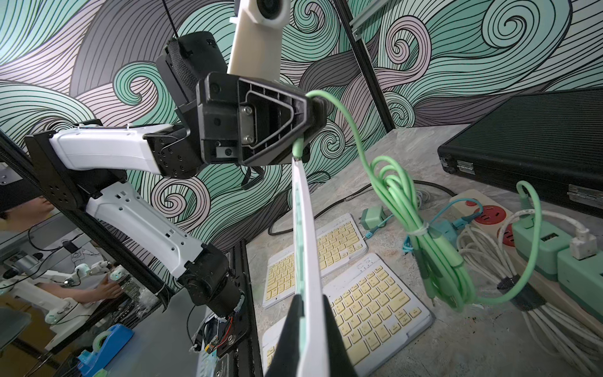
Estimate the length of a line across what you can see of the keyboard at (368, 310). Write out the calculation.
Real size ≈ 14.1 cm
Endpoints: (341, 274), (399, 350)
Size in the image = sqrt((399 - 341)^2 + (350 - 274)^2) = 96 px
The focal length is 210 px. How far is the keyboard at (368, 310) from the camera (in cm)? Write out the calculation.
Distance from the camera = focal length * real size / size in the image = 210 * 14.1 / 96 = 30.8 cm
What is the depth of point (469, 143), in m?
0.401
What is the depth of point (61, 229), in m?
0.618
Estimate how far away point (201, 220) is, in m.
0.699
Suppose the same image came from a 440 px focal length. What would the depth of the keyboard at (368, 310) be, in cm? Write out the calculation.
Distance from the camera = focal length * real size / size in the image = 440 * 14.1 / 96 = 64.6 cm
